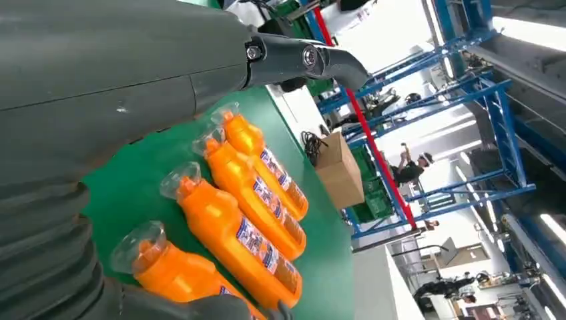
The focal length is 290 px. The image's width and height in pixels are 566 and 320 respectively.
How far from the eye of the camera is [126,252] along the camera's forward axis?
284 mm

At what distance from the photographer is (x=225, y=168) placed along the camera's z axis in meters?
0.457

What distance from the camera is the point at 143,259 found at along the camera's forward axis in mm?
280

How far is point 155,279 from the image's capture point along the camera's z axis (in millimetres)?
277

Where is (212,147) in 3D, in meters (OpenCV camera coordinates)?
(-0.121, -0.024, 0.462)

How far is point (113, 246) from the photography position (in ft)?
0.991

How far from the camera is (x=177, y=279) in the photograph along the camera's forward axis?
284mm

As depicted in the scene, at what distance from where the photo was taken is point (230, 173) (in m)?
0.456

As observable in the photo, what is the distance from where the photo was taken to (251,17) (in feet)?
3.018

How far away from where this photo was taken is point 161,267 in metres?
0.281
